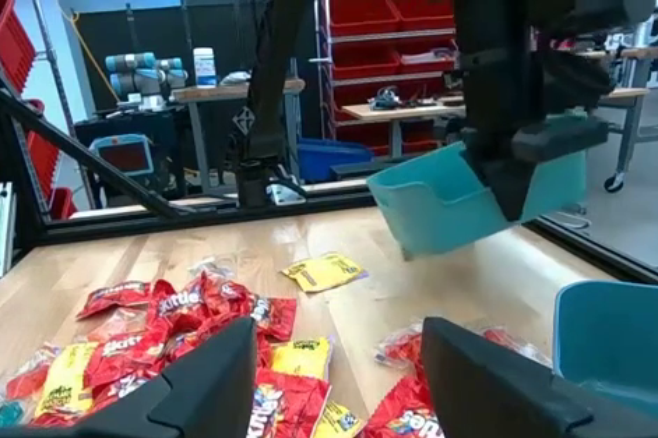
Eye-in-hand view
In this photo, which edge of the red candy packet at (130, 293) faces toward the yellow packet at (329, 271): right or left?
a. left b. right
b
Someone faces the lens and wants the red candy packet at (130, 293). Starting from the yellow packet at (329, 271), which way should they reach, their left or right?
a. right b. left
a
